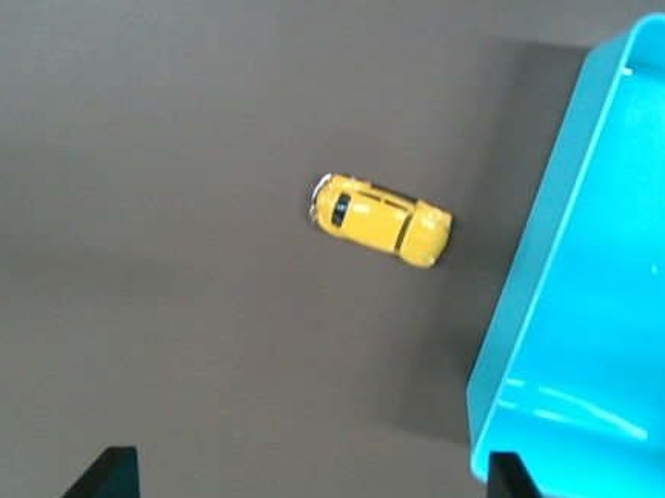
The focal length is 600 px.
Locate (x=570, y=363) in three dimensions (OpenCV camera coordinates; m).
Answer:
(0.200, 0.097, 0.492)

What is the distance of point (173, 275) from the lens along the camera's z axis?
49.9 centimetres

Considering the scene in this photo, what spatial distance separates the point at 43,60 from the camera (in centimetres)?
46.3

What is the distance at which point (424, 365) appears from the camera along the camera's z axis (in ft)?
1.653

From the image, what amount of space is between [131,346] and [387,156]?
271 mm

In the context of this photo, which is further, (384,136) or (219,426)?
(219,426)

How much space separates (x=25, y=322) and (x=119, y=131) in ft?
0.618

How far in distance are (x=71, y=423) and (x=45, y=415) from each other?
24mm

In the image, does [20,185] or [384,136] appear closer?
[384,136]

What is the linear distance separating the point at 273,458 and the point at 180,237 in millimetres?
215

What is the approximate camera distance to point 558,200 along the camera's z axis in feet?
1.200

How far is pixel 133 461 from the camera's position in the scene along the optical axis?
14.8 cm

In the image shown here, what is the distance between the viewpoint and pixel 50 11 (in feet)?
1.489

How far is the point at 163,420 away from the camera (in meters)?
0.534

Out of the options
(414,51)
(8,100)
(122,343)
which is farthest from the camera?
(122,343)

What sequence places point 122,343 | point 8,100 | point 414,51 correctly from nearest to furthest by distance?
point 414,51 < point 8,100 < point 122,343

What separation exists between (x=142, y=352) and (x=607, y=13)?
0.459 meters

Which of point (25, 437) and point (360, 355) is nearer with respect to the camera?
point (360, 355)

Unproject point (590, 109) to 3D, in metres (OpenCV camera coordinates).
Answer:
(0.159, -0.086, 0.359)

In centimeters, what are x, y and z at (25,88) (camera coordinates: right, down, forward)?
(-23.8, -12.5, 47.0)

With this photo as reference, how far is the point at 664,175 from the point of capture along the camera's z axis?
0.449 metres

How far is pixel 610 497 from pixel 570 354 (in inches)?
4.55

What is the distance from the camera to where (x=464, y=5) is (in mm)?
431
